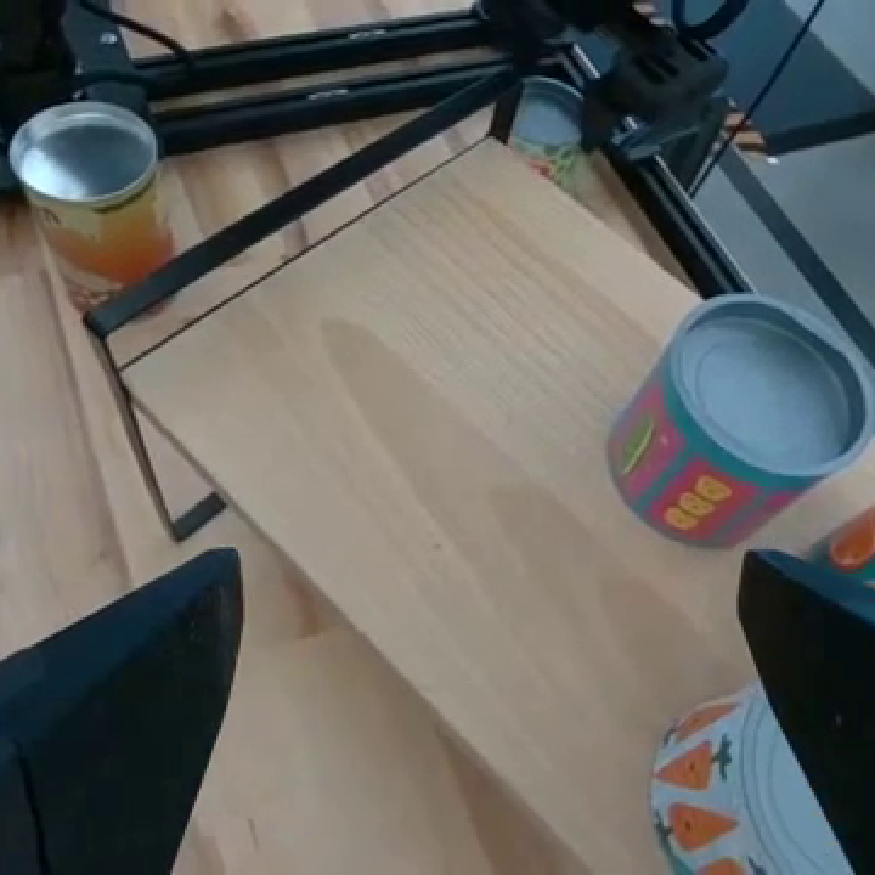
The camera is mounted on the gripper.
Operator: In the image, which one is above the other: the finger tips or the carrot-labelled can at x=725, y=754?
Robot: the finger tips
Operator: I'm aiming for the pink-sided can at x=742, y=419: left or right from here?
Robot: right
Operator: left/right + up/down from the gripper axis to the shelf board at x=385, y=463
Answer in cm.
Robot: 2.6 to the left / 4.5 down
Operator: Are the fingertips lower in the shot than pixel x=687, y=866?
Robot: no
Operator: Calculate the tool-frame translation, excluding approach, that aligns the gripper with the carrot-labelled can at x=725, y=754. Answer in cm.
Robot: 6.3 to the right / 8.5 down
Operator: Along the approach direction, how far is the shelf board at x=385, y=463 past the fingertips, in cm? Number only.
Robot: 15.4
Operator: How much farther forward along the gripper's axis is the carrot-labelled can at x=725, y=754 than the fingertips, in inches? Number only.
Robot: 2.3
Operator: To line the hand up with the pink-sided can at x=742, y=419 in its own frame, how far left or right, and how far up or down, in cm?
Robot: 8.2 to the right / 2.0 down
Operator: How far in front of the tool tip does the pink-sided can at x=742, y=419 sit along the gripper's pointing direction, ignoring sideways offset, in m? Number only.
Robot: 0.126
